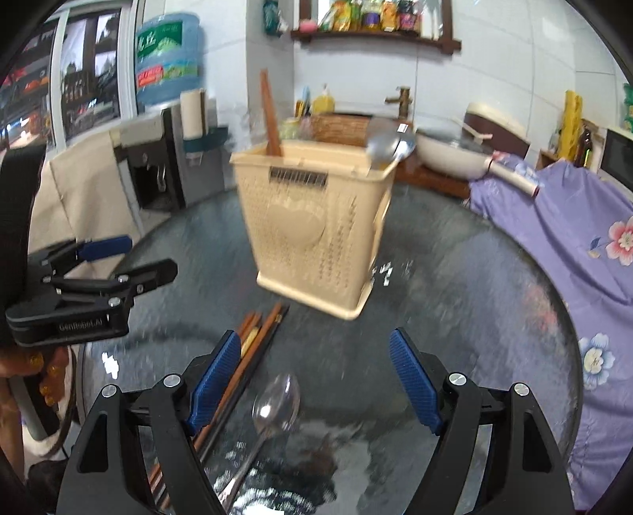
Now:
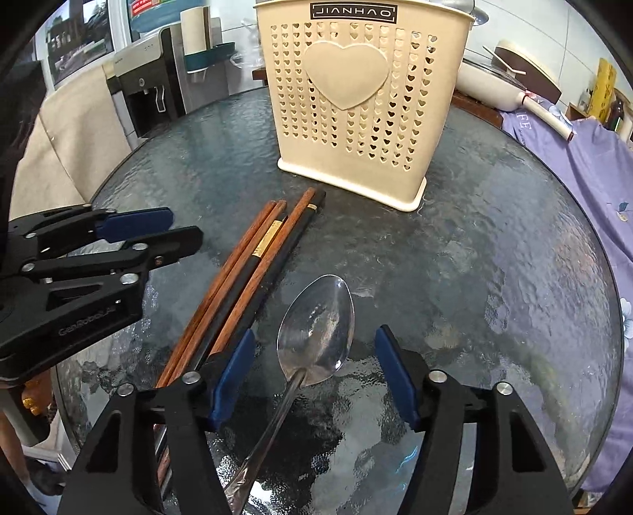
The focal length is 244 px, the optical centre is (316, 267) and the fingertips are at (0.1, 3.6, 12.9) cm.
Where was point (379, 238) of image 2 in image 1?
[330, 342]
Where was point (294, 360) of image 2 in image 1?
[262, 422]
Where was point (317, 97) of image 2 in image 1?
[280, 234]
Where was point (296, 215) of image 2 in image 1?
[267, 326]
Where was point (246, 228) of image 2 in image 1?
[233, 323]
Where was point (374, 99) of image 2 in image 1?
[318, 240]
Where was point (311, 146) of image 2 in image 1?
[279, 267]
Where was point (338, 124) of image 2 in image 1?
[296, 255]
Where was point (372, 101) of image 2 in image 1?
[317, 242]
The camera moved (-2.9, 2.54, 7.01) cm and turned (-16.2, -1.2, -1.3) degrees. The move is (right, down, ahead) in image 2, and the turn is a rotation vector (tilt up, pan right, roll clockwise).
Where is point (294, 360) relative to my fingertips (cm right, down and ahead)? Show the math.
Same point in image 1: (262, 422)
Lens distortion: too large to triangulate
Depth ≈ 11.1 cm
Right of the camera ≈ -1.0 cm
Down from the camera ≈ 4.5 cm
From the fingertips = (right, down, depth) - fingertips = (-1.0, 4.5, 11.1) - (0.1, 3.6, 12.9) = (-1.1, 0.9, -1.8) cm
Is that point where the fingertips would close? yes
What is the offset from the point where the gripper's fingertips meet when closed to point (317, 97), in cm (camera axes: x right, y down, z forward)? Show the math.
Same point in image 1: (280, 234)
Lens distortion: too large to triangulate
Depth ≈ 13.7 cm
Right of the camera ≈ 0.1 cm
Down from the camera ≈ -11.6 cm
From the fingertips = (right, down, depth) - fingertips = (0.1, -11.6, 13.7) - (0.1, 3.6, 12.9) = (0.0, -15.2, 0.8) cm
Is that point where the fingertips would close? no
